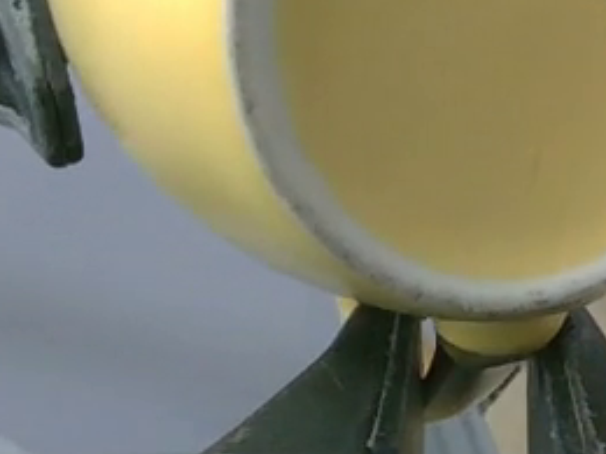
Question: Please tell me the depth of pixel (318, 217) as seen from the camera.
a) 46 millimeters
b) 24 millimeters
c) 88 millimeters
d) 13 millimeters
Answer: c) 88 millimeters

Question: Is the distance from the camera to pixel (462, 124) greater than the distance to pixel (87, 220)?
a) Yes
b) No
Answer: b) No

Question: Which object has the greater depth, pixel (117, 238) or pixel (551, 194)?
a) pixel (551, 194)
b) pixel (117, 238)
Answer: b) pixel (117, 238)

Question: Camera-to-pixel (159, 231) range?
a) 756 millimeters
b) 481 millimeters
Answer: a) 756 millimeters

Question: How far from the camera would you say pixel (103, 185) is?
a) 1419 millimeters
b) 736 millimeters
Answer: b) 736 millimeters

